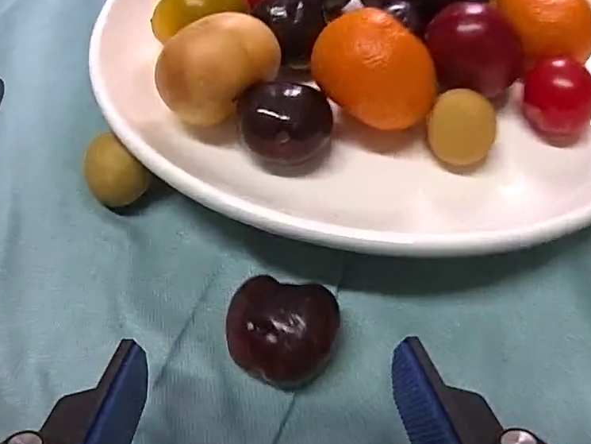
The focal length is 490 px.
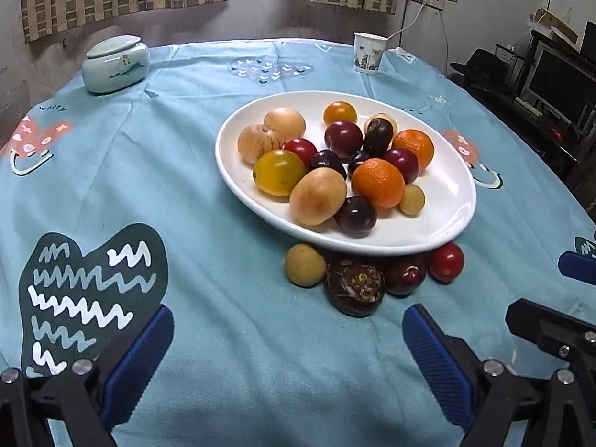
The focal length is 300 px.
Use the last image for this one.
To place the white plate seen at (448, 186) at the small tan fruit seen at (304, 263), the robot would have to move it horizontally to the left in the image.
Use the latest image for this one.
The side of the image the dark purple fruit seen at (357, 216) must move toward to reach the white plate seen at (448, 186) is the right.
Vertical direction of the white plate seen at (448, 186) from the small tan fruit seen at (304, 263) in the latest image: up
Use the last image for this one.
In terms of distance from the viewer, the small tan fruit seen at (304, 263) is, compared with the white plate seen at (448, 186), closer.
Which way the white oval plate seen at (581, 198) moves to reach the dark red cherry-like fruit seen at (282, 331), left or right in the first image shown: left.
